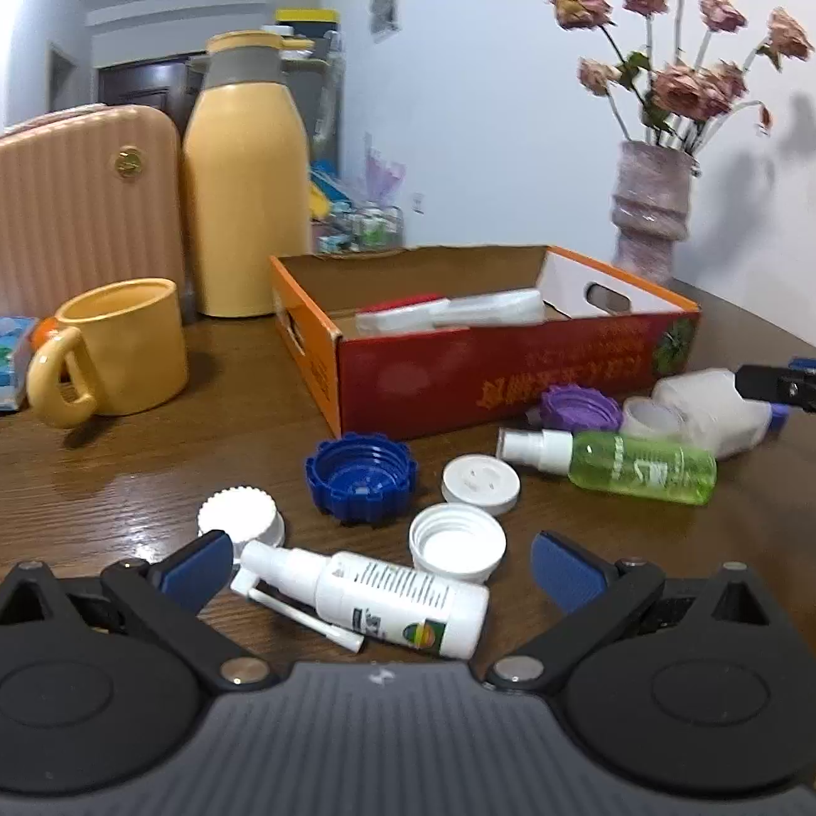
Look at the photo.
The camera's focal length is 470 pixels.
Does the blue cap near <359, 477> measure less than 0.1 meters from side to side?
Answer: Yes.
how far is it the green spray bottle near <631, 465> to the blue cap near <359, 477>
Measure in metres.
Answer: 0.145 meters.
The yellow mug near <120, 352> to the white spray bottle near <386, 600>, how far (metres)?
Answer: 0.244 meters.
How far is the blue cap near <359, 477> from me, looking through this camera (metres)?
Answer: 0.242 meters.
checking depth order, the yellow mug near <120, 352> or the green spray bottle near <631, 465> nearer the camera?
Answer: The green spray bottle.
